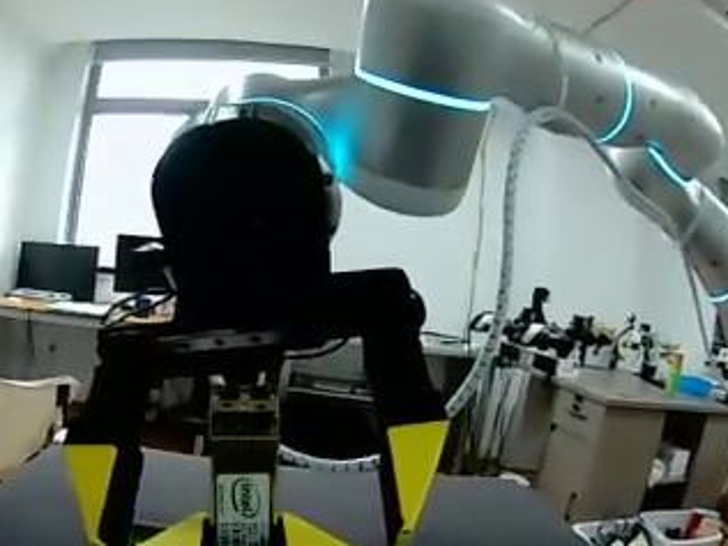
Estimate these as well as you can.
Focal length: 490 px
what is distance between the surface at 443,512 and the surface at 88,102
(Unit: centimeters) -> 350.1
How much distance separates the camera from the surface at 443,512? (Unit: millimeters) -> 540
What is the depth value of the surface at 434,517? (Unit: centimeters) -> 52.6
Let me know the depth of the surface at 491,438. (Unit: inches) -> 99.4
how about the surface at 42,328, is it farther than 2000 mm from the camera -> Yes.
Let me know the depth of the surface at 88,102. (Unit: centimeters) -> 293.8
